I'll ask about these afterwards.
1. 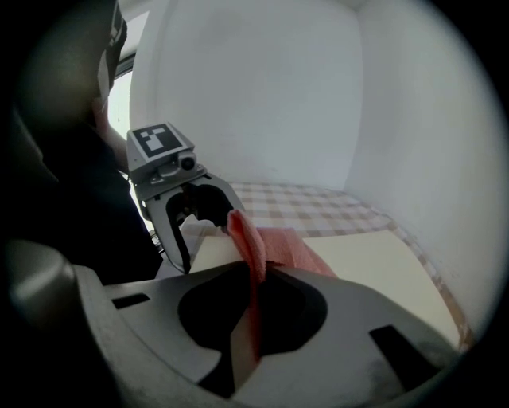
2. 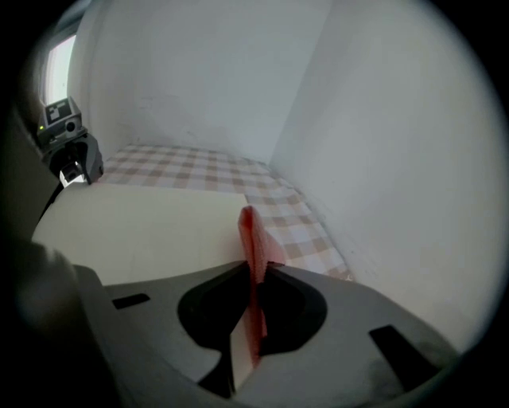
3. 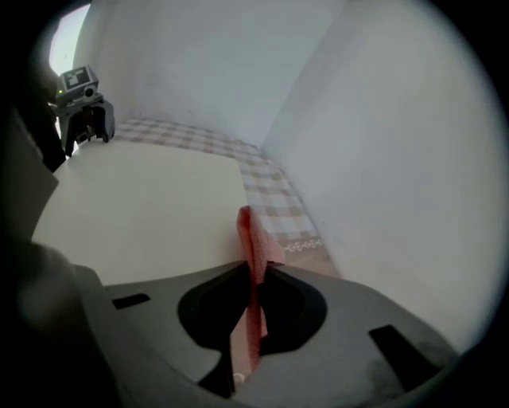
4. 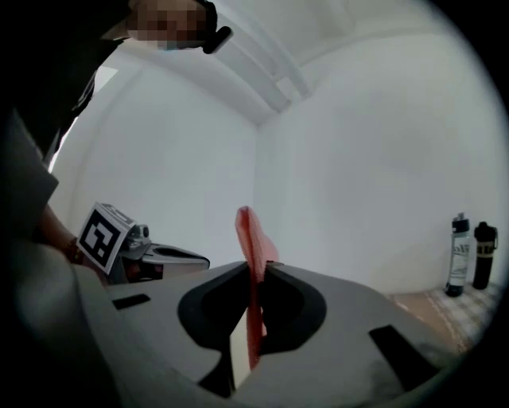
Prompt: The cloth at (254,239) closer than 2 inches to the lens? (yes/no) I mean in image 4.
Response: no

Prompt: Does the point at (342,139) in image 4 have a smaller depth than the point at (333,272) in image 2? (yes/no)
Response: no

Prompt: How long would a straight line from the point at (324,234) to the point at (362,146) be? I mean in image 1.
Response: 19.9 inches

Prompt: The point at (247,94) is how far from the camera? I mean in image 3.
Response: 17.4 inches

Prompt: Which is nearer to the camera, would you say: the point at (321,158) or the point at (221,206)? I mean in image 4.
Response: the point at (321,158)

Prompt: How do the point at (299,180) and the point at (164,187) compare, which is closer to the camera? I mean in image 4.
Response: the point at (164,187)

